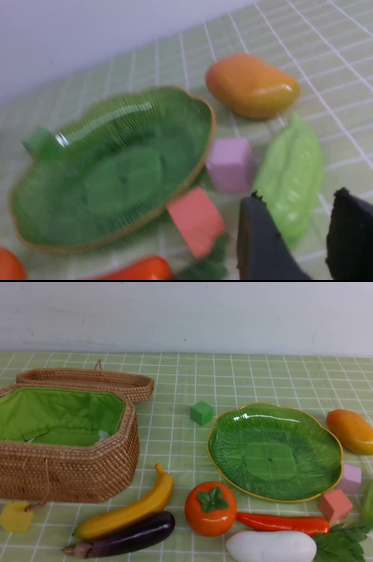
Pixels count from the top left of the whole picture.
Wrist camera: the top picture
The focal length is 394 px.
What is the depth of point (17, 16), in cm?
74.7
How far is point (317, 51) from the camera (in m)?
0.507
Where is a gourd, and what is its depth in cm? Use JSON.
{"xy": [291, 175], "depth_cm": 29.5}
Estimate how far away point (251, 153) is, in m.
0.371
